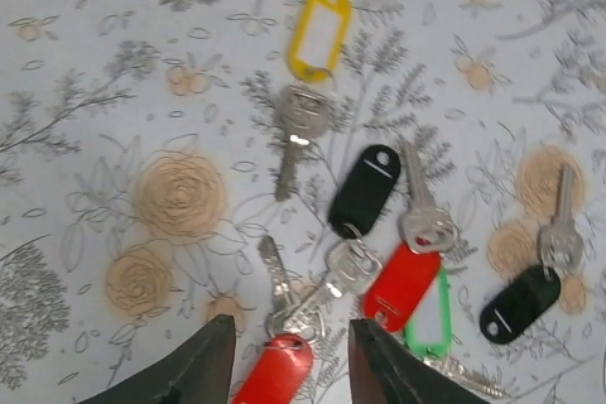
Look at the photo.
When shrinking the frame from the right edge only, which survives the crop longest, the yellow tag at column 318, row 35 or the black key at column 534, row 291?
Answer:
The yellow tag.
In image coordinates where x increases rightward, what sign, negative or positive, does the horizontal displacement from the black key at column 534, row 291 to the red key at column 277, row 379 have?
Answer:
Negative.
